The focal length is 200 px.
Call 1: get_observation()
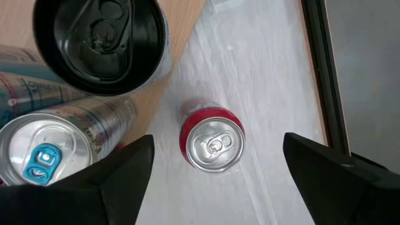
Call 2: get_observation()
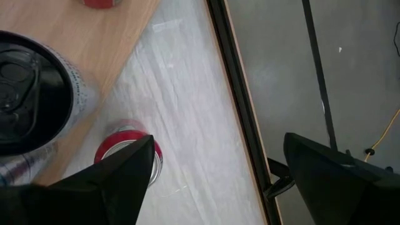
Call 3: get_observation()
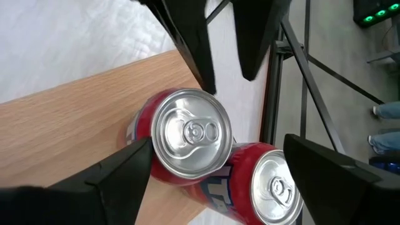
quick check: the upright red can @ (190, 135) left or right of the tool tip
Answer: Left.
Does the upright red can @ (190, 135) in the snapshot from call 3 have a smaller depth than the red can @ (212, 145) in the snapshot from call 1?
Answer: Yes.
